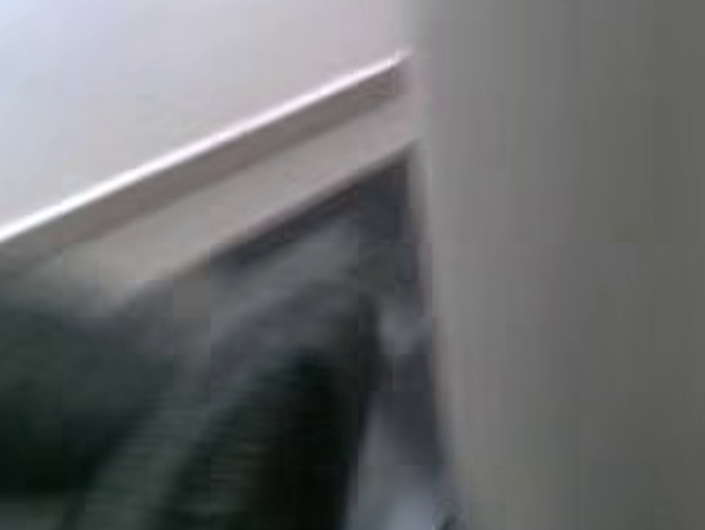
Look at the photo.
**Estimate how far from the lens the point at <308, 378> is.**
3.0 in.

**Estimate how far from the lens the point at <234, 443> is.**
2.8 in.

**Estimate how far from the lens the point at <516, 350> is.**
2.4 in.

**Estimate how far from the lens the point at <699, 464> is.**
2.3 in.

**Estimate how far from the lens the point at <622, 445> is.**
2.3 in.

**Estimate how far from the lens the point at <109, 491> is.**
2.7 in.

